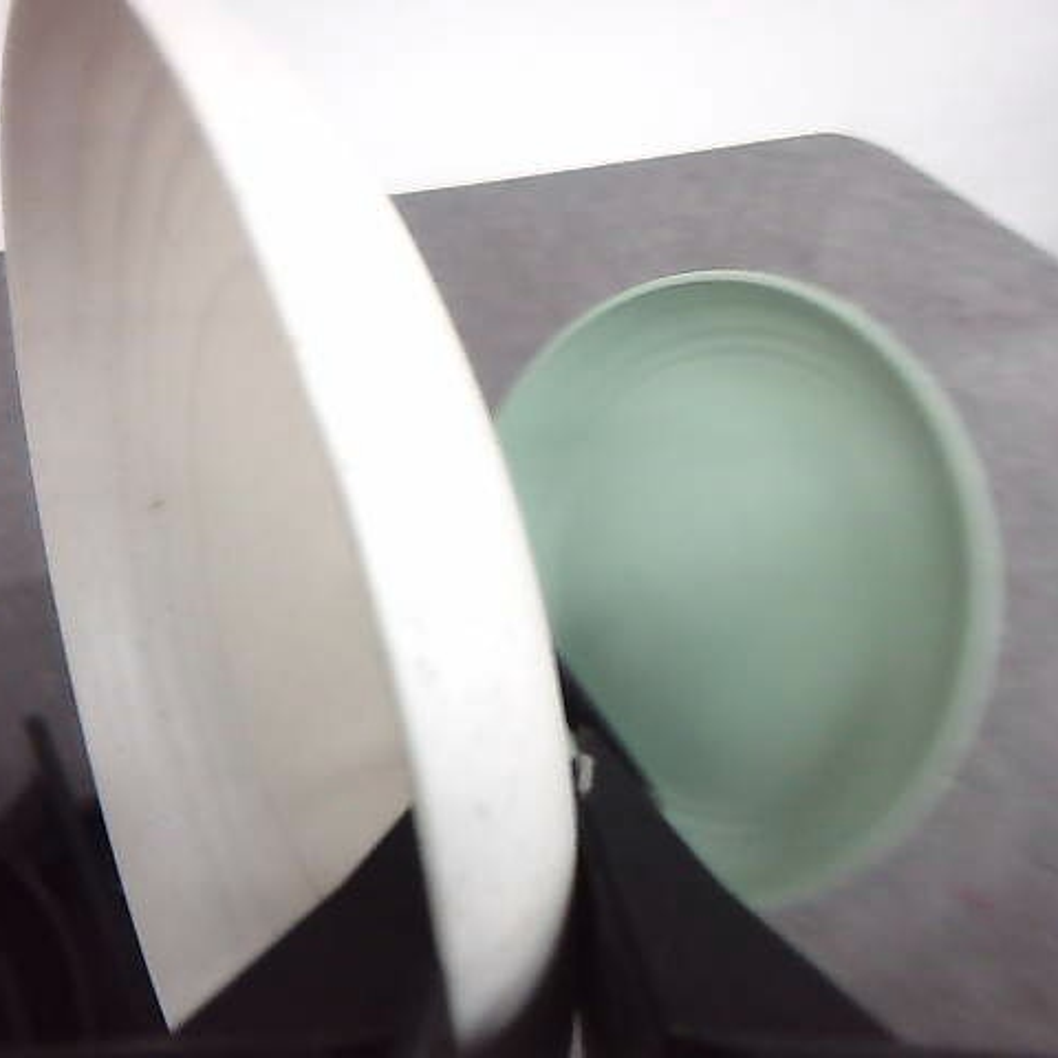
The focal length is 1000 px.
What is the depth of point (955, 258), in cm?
72.4
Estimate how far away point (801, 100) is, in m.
0.790
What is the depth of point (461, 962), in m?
0.077
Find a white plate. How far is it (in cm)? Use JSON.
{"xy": [296, 596], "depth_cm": 18.0}
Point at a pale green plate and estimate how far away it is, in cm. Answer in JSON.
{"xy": [752, 486], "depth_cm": 32.9}
